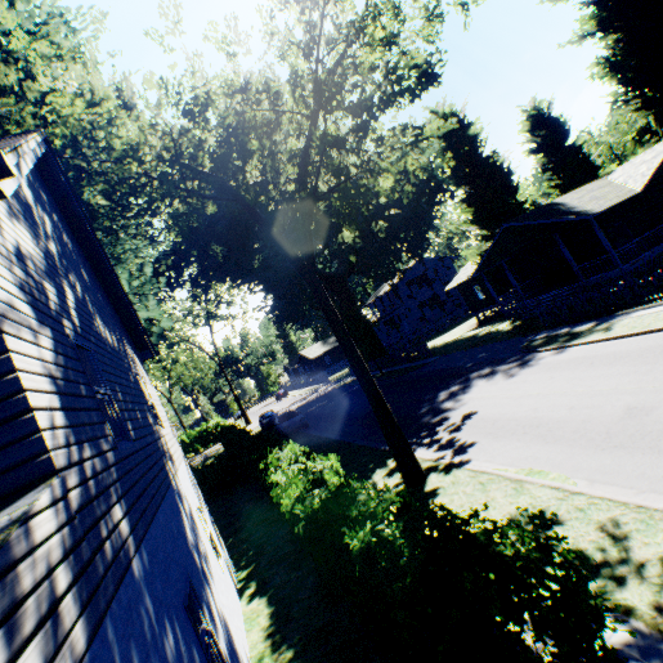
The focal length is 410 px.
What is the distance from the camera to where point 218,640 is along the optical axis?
19.5ft

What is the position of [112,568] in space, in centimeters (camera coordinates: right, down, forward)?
(-173, 186, 327)

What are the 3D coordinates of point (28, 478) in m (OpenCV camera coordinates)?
(-2.22, 1.07, 2.96)

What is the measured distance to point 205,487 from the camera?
23.8m

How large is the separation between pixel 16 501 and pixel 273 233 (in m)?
10.6

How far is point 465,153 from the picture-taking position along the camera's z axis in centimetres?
3801

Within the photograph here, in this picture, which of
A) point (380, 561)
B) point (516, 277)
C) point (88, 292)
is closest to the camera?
point (380, 561)

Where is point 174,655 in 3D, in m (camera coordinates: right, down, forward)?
(-1.44, 2.92, 3.85)

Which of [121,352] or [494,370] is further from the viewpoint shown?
[494,370]

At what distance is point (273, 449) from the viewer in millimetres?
14369

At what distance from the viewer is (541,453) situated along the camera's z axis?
10.3m

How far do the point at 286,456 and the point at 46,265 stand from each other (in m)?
9.22

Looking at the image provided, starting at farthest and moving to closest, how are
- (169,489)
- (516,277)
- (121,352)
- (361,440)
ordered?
(516,277) > (361,440) > (121,352) > (169,489)

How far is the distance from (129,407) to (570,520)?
7660 millimetres

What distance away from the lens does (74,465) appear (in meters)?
3.37

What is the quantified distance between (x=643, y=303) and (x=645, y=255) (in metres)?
8.71

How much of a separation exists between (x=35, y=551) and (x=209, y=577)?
239 inches

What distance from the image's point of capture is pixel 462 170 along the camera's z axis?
39594mm

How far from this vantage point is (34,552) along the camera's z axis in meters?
2.26

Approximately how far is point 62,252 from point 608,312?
21647 mm

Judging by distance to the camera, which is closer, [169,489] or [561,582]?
[561,582]

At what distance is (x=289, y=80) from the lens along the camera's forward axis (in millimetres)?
10410

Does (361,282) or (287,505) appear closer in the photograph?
(287,505)
